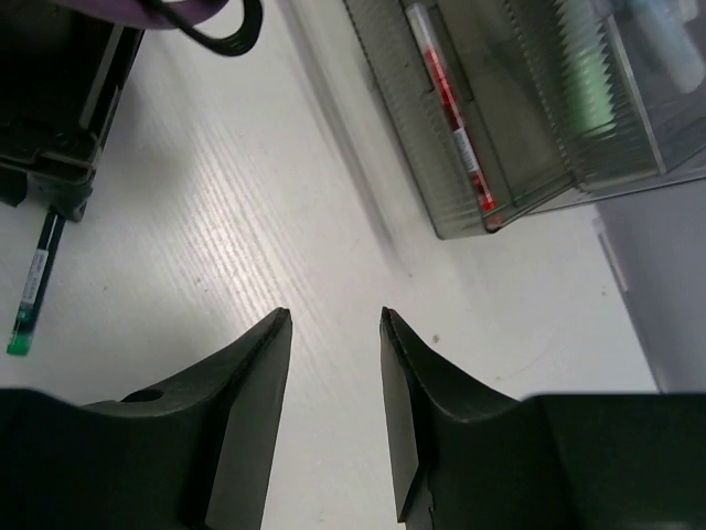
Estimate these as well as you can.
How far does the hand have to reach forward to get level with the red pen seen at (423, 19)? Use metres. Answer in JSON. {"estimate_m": 0.22}
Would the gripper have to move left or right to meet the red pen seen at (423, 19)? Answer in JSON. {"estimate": "right"}
